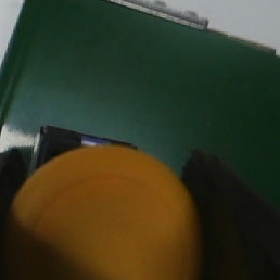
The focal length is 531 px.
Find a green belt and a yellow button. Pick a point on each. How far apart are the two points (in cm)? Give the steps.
Green belt: at (243, 137), depth ≈ 22.4 cm
Yellow button: at (102, 256), depth ≈ 10.2 cm
Offset across the image ≈ 5.9 cm
Depth offset = 22.4 - 10.2 = 12.2 cm
Distance = √(offset across the image² + depth offset²) = √(5.9² + 12.2²) = 13.6 cm
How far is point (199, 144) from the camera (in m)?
0.221
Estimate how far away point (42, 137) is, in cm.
17.0
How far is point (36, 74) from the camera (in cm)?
21.7
